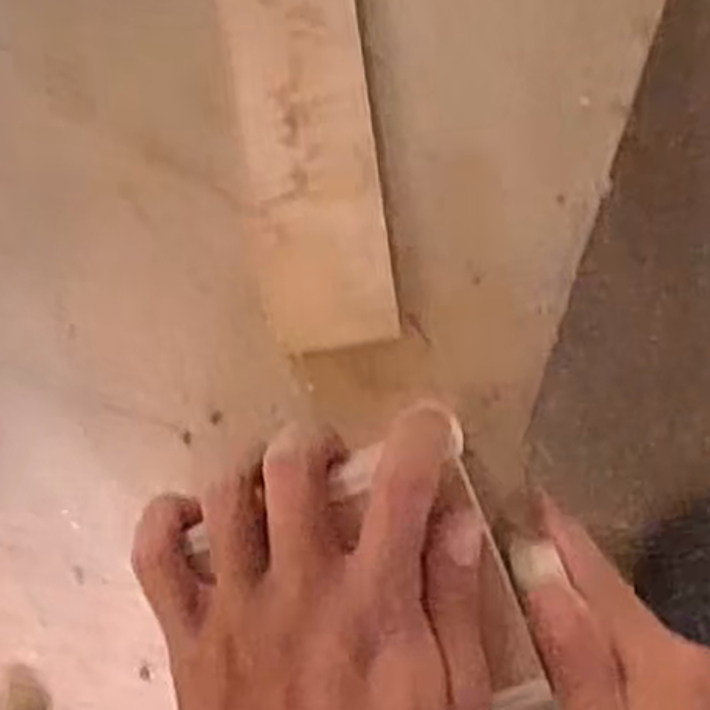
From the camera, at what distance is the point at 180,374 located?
434 millimetres

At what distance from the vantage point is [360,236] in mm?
418

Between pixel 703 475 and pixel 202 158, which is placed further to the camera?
pixel 703 475

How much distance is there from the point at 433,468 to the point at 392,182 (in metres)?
0.111

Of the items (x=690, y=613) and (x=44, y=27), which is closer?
(x=44, y=27)

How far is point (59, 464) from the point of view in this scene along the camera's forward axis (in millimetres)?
438

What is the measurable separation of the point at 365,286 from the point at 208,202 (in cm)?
6.4

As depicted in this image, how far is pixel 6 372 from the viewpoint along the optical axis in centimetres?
43.5

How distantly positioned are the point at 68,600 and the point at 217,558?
0.097 meters

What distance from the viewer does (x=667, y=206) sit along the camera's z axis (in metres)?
1.160

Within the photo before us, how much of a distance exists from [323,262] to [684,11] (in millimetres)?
825

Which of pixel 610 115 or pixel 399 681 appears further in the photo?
pixel 610 115

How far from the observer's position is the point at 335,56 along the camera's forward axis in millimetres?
411

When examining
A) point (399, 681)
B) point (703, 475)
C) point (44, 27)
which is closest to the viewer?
point (399, 681)

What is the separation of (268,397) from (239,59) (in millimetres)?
119

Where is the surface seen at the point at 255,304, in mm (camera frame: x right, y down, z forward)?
(-37, -18, 427)

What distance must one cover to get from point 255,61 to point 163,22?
0.034m

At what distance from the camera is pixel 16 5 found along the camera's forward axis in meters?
0.407

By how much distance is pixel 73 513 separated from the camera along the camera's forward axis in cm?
43.9

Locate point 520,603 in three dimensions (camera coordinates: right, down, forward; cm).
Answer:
(5.7, 8.6, 39.3)

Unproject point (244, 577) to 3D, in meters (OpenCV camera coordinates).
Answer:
(-0.036, 0.073, 0.372)

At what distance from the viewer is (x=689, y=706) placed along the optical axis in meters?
0.376

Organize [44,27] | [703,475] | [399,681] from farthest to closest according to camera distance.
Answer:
[703,475] → [44,27] → [399,681]
